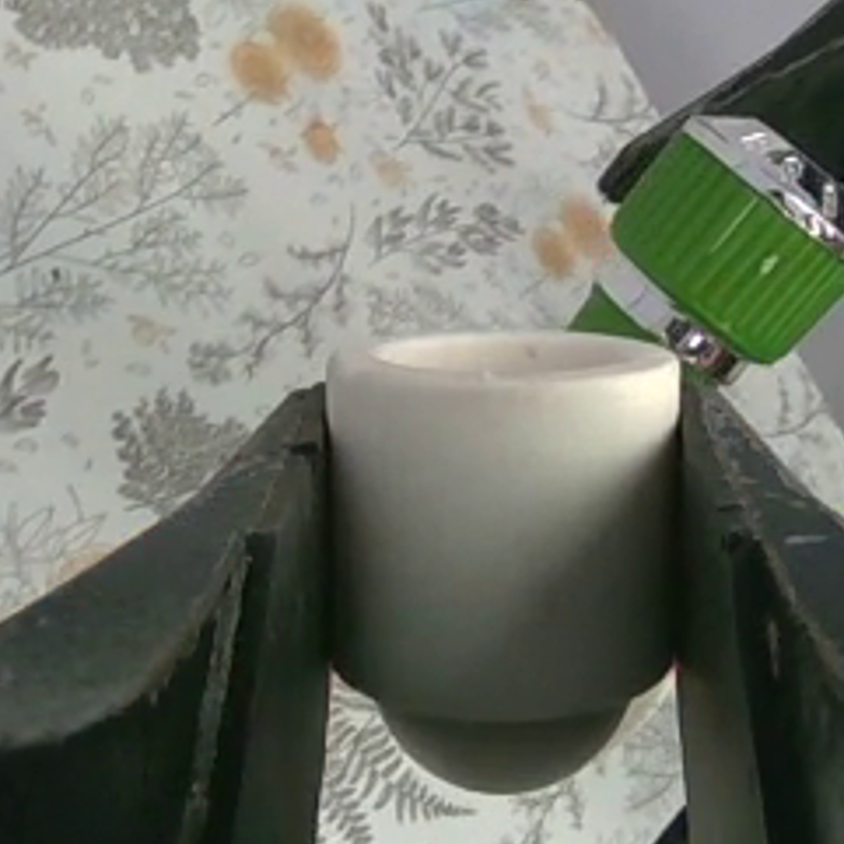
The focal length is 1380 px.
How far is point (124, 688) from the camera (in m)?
0.07
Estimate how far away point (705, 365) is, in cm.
22.4
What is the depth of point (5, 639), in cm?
8.4
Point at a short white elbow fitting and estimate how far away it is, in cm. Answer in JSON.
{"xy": [502, 530], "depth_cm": 12.1}
